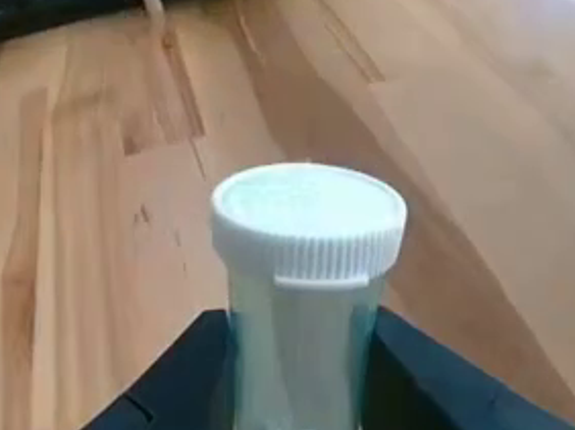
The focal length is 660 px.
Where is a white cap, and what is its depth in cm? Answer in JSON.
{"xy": [310, 219], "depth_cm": 8.9}
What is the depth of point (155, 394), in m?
0.075
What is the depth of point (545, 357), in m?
0.212
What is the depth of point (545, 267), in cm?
23.9
